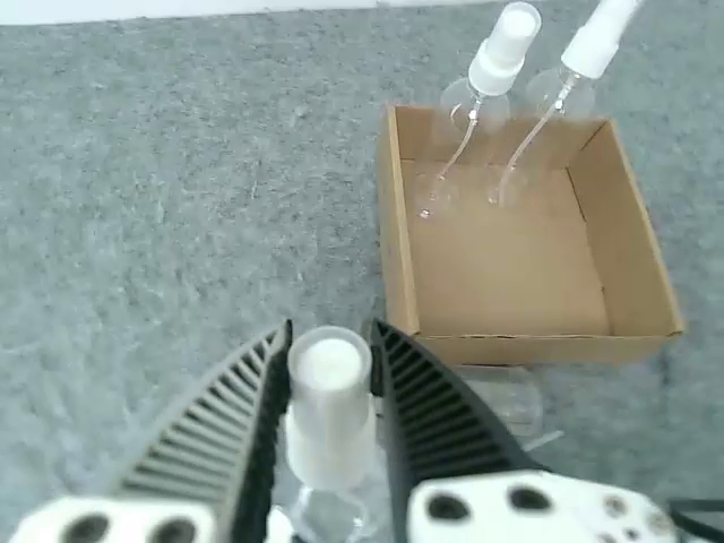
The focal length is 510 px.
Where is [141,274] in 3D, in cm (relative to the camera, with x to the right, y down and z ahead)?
(-14.4, -0.1, 33.6)

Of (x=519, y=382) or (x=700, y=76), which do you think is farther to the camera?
(x=700, y=76)

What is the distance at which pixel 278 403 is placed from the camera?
0.370 feet

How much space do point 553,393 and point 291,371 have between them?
249mm

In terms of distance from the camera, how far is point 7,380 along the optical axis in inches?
11.70

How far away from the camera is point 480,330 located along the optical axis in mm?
349

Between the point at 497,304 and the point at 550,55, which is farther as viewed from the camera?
the point at 550,55

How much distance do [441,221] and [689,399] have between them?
8.01 inches

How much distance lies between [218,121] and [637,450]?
37.5 cm

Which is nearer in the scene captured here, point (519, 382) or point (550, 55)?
point (519, 382)

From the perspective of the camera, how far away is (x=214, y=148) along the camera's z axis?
1.285 ft

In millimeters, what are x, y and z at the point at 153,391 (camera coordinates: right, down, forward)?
(-122, 68, 301)

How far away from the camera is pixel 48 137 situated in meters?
0.381

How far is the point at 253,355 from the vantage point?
0.378 ft

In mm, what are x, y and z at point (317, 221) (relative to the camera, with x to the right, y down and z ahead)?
(-32, -39, 369)

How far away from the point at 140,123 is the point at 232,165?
81mm

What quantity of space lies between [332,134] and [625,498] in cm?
37.2

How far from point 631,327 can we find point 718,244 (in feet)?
0.457

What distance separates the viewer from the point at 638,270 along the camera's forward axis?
336mm

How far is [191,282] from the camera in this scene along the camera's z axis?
33.6 cm

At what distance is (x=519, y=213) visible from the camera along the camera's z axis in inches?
15.48
